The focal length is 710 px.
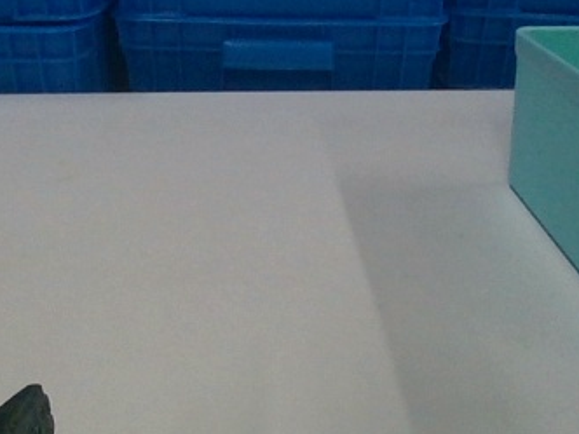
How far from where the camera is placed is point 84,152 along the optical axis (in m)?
0.513

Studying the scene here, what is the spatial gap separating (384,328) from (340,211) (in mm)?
117

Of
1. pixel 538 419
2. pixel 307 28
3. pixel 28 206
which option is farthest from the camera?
pixel 307 28

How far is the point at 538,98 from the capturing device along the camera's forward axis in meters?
0.404

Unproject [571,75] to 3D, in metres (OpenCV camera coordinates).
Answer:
(0.143, -0.072, 0.359)

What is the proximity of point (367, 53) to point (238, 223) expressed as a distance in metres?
0.303

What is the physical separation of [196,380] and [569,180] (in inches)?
8.74

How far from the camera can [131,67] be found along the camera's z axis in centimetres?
67.6

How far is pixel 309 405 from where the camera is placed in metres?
0.292

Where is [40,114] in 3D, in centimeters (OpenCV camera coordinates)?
(-20.4, -8.5, 57.9)

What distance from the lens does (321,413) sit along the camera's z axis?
28.7 cm

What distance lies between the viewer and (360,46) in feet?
2.157

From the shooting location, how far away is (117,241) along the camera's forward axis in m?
0.408

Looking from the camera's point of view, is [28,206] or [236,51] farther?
[236,51]

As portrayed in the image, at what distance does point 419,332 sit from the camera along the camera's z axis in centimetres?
33.5

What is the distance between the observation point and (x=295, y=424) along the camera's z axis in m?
0.282

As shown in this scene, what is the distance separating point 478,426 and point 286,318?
105 millimetres

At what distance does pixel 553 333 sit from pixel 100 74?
1.585ft

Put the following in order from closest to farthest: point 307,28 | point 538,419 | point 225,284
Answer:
point 538,419 < point 225,284 < point 307,28

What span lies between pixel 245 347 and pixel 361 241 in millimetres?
114

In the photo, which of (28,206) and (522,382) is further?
(28,206)

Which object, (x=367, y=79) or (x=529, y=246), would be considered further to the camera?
(x=367, y=79)

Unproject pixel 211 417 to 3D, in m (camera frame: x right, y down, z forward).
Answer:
(-0.032, 0.082, 0.285)
